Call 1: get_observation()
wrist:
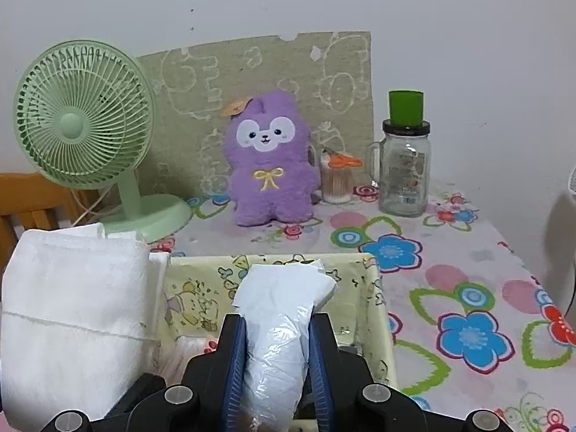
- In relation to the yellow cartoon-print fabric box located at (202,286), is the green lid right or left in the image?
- Right.
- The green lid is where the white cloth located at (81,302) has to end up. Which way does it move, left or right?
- Right.
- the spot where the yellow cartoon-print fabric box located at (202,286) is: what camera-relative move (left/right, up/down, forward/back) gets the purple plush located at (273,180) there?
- Left 5.8 cm, down 12.1 cm, back 22.3 cm.
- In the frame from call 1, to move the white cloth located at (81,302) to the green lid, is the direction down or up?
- Up.
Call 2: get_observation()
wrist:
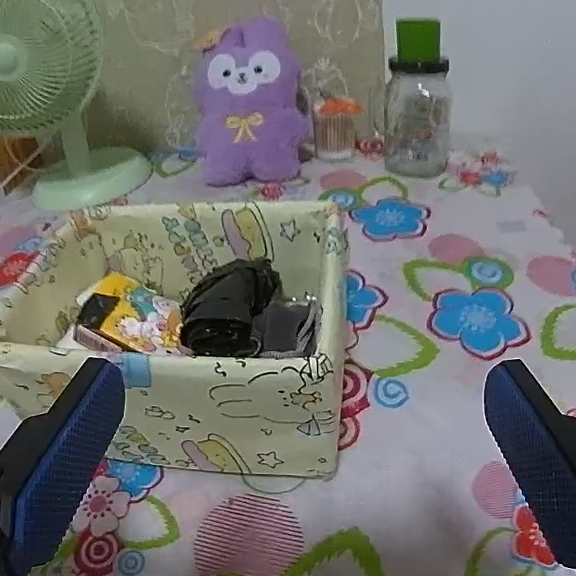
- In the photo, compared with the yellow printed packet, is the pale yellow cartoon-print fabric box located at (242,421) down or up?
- Down.
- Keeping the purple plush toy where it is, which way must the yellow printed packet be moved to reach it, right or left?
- Right.
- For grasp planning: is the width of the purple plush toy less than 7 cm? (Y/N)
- N.
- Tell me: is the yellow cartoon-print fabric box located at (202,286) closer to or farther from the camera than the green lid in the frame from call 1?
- Closer.
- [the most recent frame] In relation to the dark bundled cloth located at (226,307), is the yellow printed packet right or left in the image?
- Left.
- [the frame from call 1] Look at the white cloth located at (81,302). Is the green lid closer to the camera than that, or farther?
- Farther.
